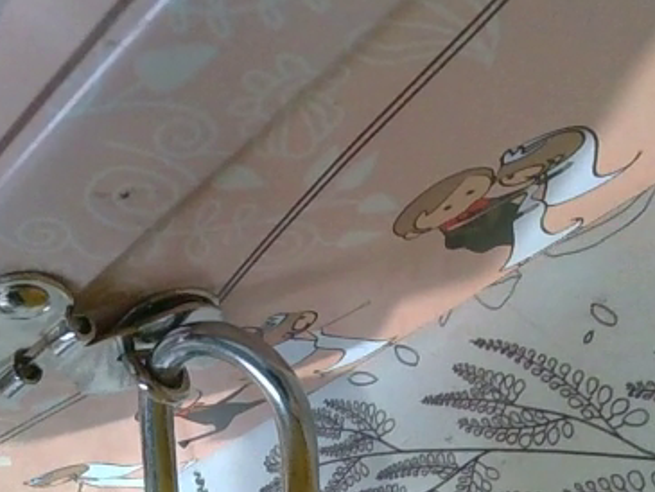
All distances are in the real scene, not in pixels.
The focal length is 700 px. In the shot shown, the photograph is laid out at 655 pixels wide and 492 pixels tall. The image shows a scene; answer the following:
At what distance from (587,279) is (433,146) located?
4.7 cm

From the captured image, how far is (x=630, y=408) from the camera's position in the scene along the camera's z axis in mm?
103

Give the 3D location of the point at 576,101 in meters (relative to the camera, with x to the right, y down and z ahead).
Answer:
(0.028, -0.016, 0.080)

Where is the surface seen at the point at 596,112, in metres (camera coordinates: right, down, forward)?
(0.031, -0.015, 0.084)

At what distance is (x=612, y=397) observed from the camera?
4.13 inches

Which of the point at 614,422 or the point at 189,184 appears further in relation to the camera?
the point at 614,422

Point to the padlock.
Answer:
[293, 433]

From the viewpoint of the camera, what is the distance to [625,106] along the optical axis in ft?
0.281

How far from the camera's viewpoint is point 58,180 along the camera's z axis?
0.061 metres

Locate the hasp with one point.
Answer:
(11, 325)

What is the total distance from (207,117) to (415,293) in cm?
6.0

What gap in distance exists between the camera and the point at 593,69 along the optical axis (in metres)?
0.076

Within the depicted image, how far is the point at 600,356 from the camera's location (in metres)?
0.107

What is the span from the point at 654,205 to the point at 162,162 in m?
0.078

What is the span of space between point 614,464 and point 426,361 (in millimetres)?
35

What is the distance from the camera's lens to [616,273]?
10.9 cm

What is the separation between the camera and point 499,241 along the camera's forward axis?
10.7cm

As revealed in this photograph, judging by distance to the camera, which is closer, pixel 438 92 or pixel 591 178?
pixel 438 92
